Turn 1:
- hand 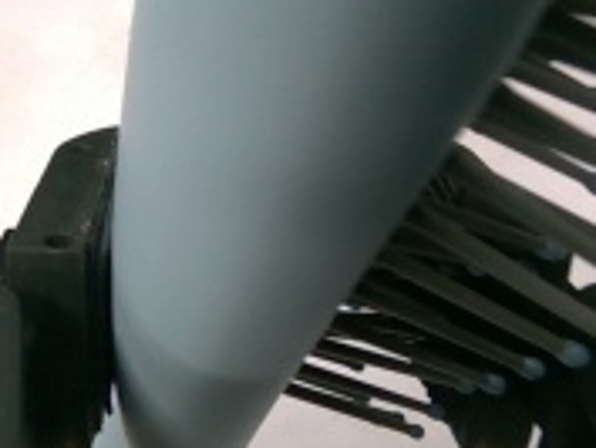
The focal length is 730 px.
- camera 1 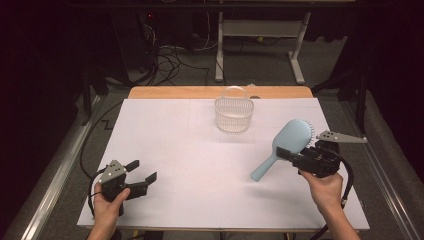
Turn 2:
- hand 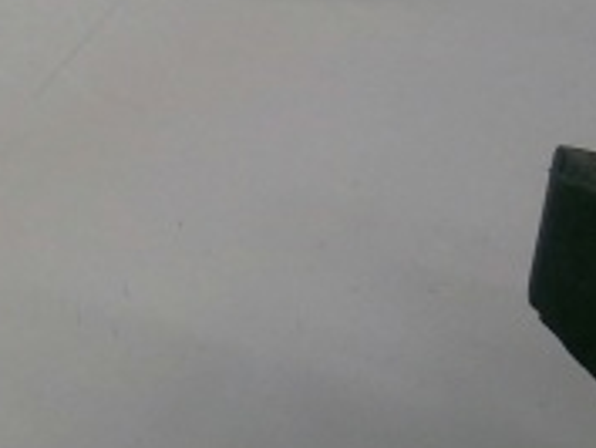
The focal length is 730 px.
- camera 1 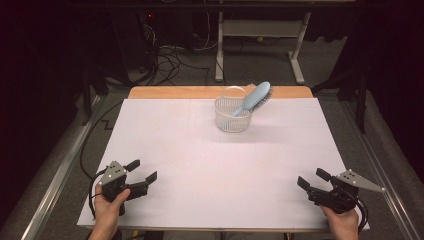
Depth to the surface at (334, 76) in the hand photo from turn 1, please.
Approximately 1.8 in
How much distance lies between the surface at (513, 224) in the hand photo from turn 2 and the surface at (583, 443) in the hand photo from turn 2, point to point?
Approximately 2.0 in
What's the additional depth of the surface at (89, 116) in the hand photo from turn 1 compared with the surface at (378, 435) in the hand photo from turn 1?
Approximately 5.7 in
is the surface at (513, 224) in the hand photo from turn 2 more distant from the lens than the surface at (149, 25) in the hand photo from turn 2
No
